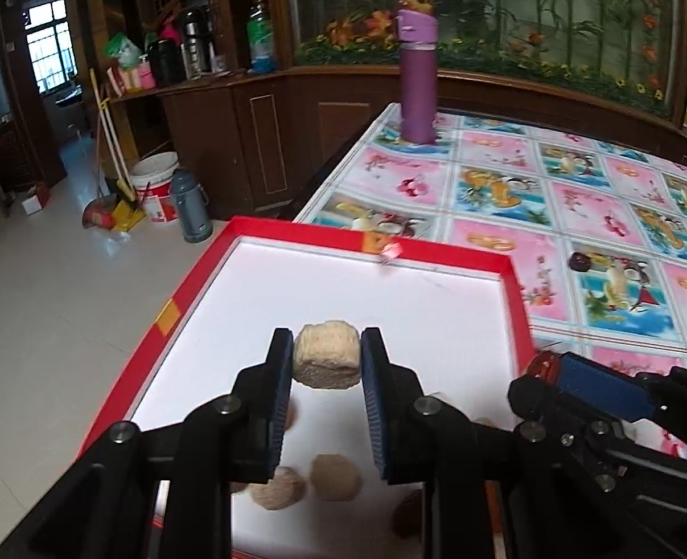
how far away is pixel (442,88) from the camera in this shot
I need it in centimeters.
114.5
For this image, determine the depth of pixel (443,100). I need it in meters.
1.173
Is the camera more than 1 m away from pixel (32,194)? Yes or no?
yes
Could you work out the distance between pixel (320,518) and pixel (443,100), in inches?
53.4
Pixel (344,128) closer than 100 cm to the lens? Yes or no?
no
